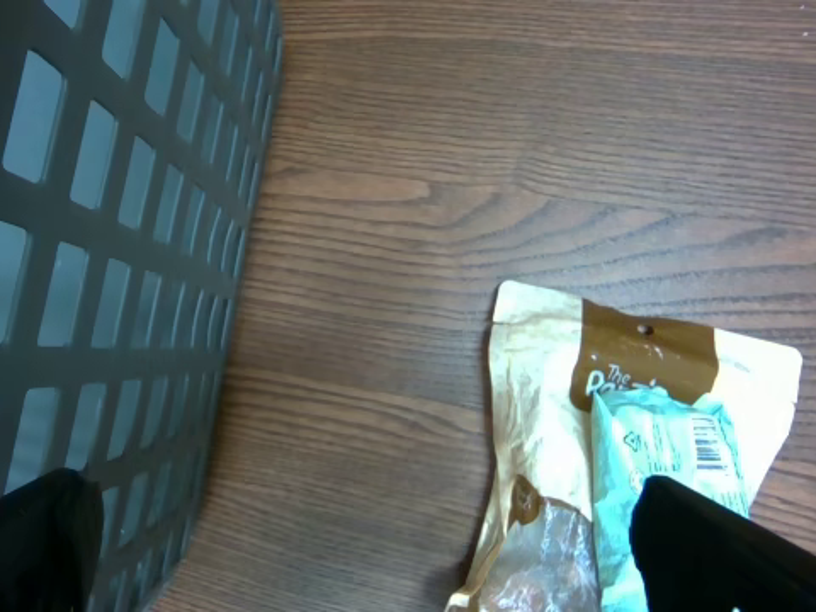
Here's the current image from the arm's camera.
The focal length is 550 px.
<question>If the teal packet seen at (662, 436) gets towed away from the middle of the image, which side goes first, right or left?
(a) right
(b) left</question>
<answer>a</answer>
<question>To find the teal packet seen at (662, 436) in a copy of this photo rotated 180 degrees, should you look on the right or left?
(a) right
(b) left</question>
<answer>b</answer>
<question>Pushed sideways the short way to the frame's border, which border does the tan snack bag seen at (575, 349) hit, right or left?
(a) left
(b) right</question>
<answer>b</answer>
